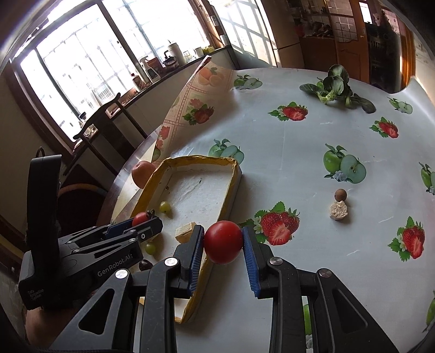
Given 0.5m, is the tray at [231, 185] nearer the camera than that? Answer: Yes
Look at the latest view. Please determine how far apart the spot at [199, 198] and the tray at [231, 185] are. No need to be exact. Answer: 0.09m
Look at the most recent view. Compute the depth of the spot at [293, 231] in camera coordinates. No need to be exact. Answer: 0.23m
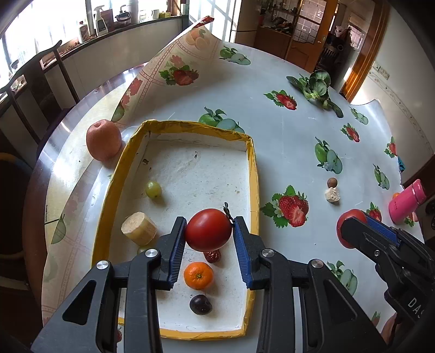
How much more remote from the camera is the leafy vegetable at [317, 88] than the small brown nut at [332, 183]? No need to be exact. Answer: 0.11m
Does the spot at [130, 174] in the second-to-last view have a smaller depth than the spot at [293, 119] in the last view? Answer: No
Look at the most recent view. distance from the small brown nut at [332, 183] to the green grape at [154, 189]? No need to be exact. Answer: 0.32m
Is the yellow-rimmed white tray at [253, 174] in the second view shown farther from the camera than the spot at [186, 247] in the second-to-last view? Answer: Yes
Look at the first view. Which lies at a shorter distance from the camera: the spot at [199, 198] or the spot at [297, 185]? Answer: The spot at [297, 185]
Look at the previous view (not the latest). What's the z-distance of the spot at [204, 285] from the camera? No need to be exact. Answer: 0.22m
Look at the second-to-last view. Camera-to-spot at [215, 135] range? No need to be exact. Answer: 0.40m
